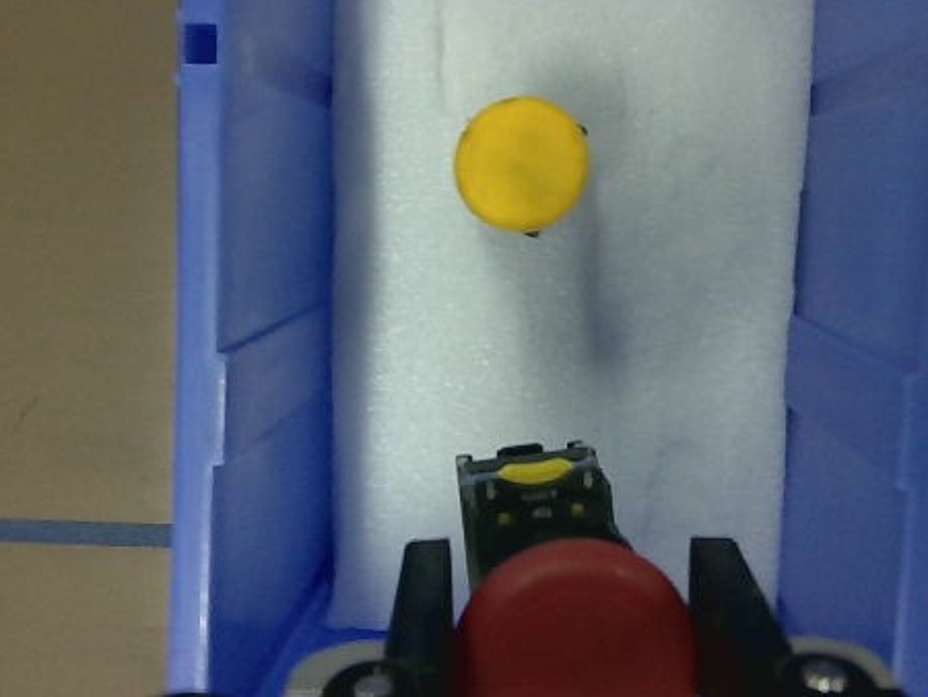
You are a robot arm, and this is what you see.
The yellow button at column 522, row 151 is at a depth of 11 inches.
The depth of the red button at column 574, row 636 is 6 inches.
